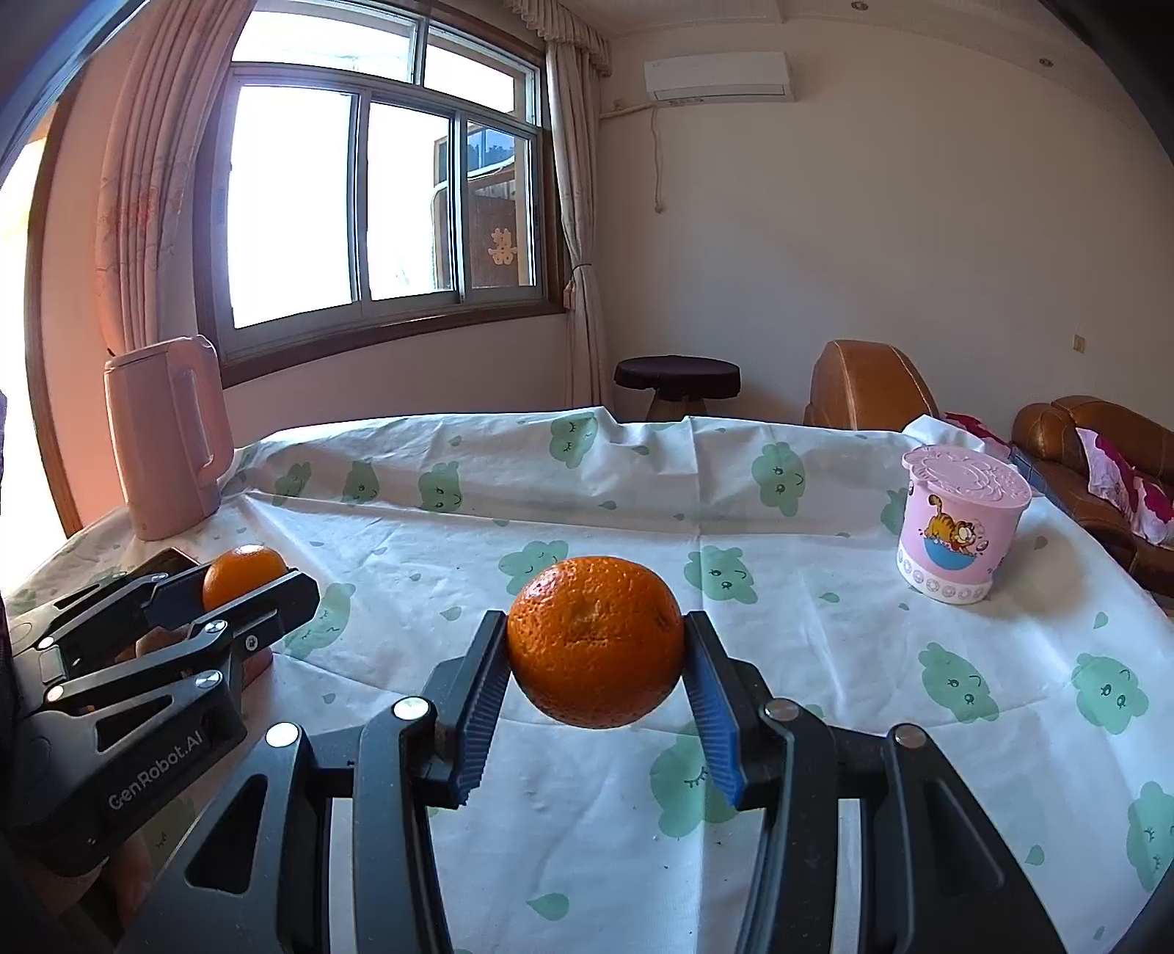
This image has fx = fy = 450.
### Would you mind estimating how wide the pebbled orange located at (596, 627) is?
around 4.2 centimeters

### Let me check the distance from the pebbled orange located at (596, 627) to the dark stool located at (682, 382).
around 191.0 centimeters

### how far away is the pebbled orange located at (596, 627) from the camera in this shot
around 9.8 centimeters

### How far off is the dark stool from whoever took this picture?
around 188.0 centimeters

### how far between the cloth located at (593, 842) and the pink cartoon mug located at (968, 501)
around 26.6 centimeters

